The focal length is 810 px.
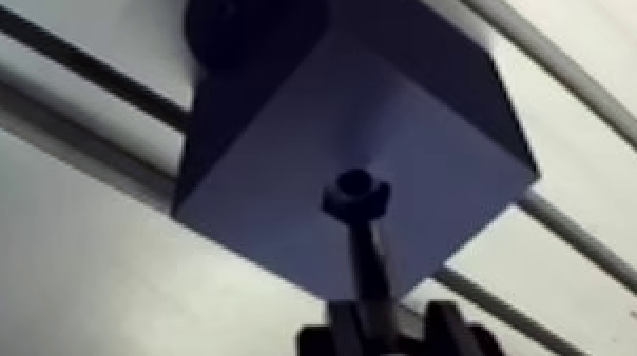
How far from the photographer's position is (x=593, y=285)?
0.344m

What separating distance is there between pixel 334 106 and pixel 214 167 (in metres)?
0.036

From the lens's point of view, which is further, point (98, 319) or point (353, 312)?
point (98, 319)

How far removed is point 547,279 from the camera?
34.1 cm

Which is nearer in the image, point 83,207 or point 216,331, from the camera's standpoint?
point 83,207

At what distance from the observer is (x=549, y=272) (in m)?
0.339

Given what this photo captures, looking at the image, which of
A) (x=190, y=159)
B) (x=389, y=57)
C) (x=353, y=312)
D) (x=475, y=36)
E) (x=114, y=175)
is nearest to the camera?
(x=353, y=312)

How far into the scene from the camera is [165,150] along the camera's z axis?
29.7 centimetres

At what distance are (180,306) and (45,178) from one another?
0.268 ft

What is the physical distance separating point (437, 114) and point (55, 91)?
0.145 m

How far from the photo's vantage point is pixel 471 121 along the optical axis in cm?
21.3

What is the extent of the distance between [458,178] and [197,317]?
157 millimetres

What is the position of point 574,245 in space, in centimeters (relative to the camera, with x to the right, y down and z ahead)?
(11.0, 2.7, 33.4)

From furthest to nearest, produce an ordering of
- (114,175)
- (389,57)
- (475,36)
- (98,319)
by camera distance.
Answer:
(98,319)
(114,175)
(475,36)
(389,57)

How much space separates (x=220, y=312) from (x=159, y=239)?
0.152ft

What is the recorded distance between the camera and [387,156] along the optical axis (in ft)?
0.706

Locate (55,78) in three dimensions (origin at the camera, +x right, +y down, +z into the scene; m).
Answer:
(-0.093, -0.036, 0.277)

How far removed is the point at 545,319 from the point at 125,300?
0.612 feet

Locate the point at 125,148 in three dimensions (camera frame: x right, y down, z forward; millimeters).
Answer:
(-72, -11, 296)

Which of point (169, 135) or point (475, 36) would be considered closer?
point (475, 36)

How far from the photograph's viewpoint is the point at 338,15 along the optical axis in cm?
19.9

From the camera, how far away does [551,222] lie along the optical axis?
330mm

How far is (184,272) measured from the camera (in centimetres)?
31.9
